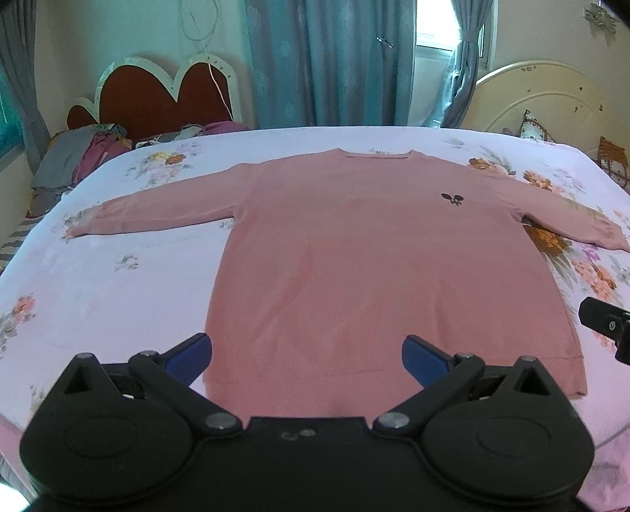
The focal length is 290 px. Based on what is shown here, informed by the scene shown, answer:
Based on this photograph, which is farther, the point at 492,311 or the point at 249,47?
the point at 249,47

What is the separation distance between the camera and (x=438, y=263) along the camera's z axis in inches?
14.50

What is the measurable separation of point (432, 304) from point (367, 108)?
4.668 ft

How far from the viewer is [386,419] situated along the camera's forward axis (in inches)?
2.37

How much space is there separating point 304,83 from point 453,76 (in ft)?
2.67

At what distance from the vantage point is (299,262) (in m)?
0.38

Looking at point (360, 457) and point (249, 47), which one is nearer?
point (360, 457)

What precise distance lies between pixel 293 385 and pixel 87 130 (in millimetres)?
1874

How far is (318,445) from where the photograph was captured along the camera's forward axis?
5.3 cm

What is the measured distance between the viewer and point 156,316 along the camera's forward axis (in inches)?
13.11

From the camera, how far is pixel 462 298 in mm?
324

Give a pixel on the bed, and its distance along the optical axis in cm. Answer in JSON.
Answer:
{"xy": [118, 299], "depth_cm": 35.3}

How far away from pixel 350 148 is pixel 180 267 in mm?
475

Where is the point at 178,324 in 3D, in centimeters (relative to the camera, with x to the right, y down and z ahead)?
(-15.5, 7.0, 32.4)

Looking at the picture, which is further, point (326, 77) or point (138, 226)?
point (326, 77)

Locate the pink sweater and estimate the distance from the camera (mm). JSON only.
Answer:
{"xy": [374, 276], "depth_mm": 358}

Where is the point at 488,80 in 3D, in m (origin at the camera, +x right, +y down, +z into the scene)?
(1.016, -1.047, 1.168)

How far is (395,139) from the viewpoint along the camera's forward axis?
686mm

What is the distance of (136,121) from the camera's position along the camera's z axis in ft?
4.80
